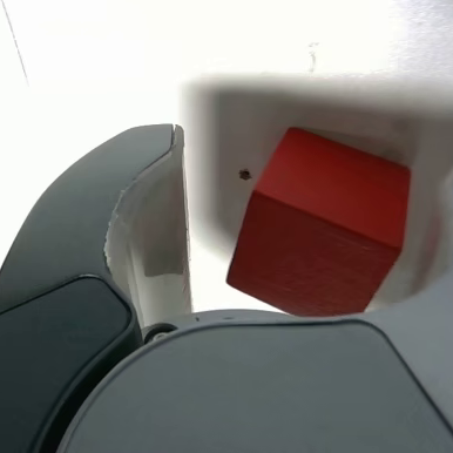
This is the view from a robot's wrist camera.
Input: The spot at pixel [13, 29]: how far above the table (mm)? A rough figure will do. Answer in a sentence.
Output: Its height is 0 millimeters.
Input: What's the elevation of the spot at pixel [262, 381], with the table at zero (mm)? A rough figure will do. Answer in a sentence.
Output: Its height is 107 millimeters.
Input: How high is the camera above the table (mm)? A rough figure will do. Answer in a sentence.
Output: It's 139 millimeters up.
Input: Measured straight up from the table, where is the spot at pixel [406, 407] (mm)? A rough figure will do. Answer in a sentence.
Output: It's 104 millimeters up.
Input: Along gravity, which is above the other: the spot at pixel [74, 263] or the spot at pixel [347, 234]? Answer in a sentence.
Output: The spot at pixel [74, 263] is higher.
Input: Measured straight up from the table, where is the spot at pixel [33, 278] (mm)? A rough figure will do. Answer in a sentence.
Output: Its height is 102 millimeters.
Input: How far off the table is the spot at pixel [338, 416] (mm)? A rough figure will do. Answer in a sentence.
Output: It's 108 millimeters up.
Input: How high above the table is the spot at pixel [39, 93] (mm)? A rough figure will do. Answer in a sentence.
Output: It's 0 millimeters up.
